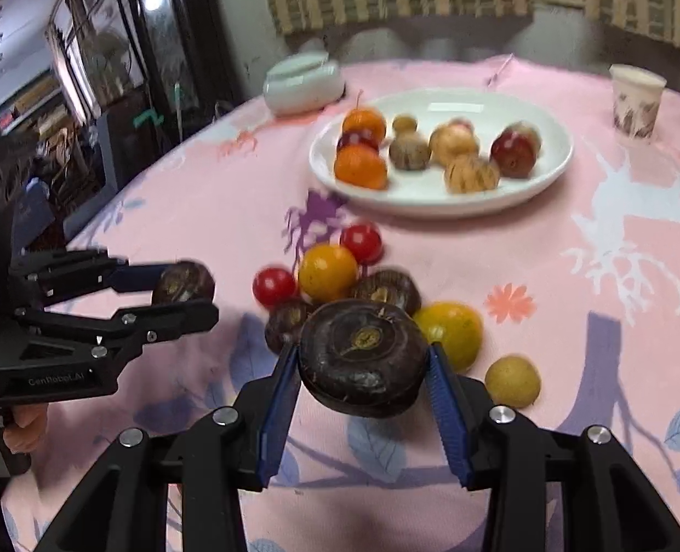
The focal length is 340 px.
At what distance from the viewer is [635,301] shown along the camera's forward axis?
149 mm

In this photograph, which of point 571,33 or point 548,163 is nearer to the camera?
point 548,163

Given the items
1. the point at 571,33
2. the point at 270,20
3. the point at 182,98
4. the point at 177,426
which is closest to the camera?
the point at 177,426

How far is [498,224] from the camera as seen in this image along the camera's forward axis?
0.228 metres

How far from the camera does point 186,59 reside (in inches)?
46.56

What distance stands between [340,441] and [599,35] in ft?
3.623

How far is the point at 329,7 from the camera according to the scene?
87.9 centimetres

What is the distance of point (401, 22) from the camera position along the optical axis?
2.840ft

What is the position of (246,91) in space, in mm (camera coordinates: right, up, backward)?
(-479, 904, -1443)

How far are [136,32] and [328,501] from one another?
207.6 cm

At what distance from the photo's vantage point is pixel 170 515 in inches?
5.33

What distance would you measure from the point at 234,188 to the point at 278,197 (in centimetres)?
7.8

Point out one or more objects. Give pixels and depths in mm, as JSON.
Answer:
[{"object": "similar dark fruit", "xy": [362, 361], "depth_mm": 107}, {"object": "small tan fruit", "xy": [513, 381], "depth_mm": 134}]

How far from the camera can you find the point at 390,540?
0.114 m

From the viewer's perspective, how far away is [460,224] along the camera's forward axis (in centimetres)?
23.6

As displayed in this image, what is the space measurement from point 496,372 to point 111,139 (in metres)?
2.105

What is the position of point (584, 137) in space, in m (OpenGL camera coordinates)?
(0.268, 0.153, -0.277)

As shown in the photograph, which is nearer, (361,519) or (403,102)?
(361,519)
